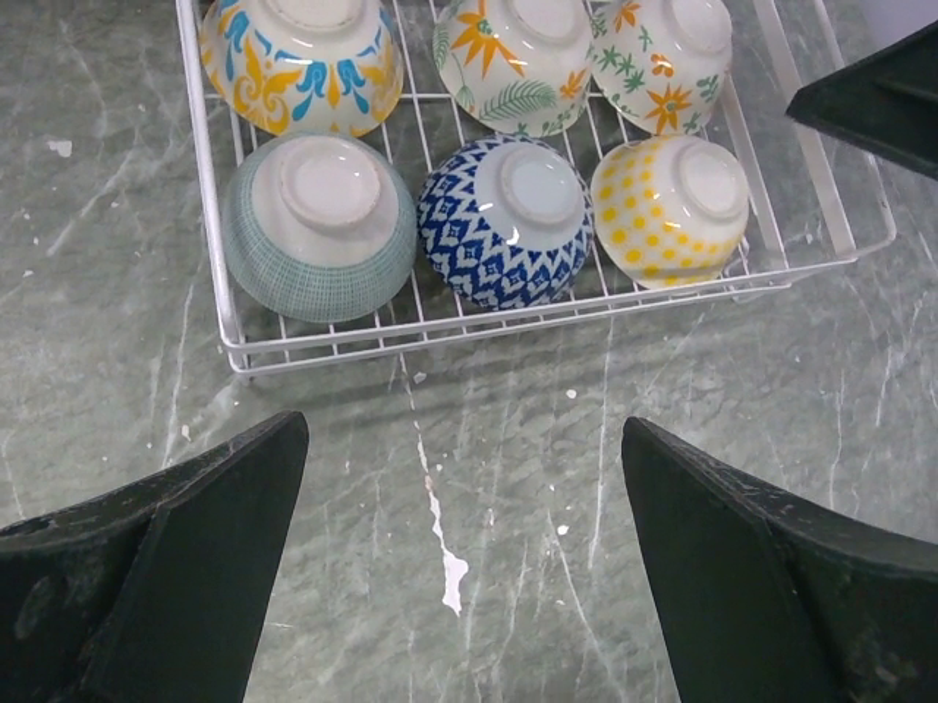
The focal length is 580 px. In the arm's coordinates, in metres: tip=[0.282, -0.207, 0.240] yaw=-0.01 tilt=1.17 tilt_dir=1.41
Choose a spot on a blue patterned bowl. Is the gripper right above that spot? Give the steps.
Blue patterned bowl: pixel (317, 211)
Going straight down, the gripper lands at: (356, 478)
Offset right in the image ≈ -0.040 m
Offset up in the image ≈ 0.119 m
Image right, in the arm's axes = (cos(yaw), sin(yaw)) = (cos(-0.01), sin(-0.01)) = (1.000, -0.010)
Image up, in the arm's axes = (-sin(yaw), cos(yaw)) = (0.010, 1.000)
Move = offset right × image right + offset up × image up = -0.040 × (1.000, -0.010) + 0.119 × (0.010, 1.000) = (-0.039, 0.119) m
Goal = tip + move = (0.282, -0.207) + (-0.039, 0.119) = (0.243, -0.088) m
Distance to move = √((-0.039)² + 0.119²) = 0.125 m
Lined up (within 0.02 m)? 0.125 ≥ 0.02, so no
